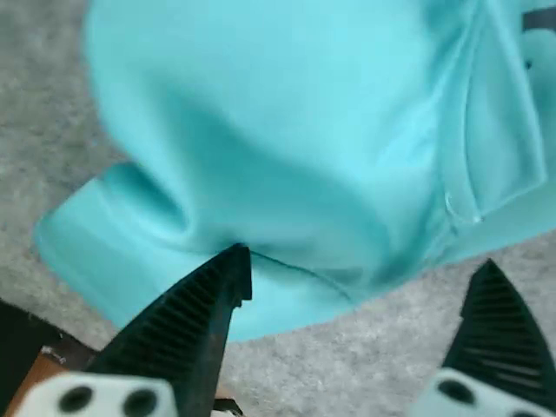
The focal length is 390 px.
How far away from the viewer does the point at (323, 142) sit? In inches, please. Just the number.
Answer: 4.7
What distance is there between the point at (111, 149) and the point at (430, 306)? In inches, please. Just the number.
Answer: 5.6
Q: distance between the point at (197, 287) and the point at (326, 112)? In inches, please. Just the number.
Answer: 2.4
